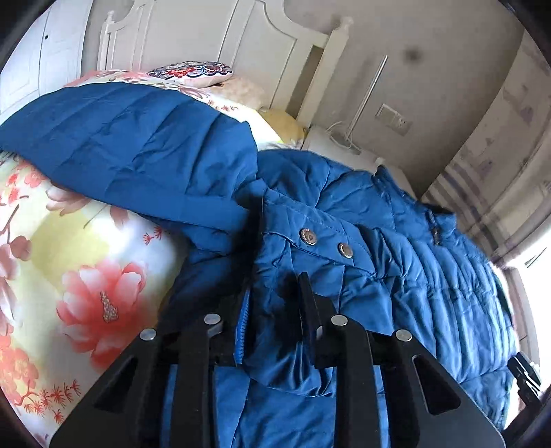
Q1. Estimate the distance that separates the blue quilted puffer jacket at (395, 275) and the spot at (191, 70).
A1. 75.7 centimetres

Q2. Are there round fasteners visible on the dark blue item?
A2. Yes, there are.

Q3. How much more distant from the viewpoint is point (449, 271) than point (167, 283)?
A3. 5.2 centimetres

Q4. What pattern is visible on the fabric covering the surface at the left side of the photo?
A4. A floral pattern

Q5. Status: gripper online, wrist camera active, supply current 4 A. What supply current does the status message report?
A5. 4 A

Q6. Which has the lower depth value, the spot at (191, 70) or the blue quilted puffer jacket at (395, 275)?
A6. the blue quilted puffer jacket

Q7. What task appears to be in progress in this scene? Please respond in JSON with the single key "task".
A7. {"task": "folding or arranging a garment"}

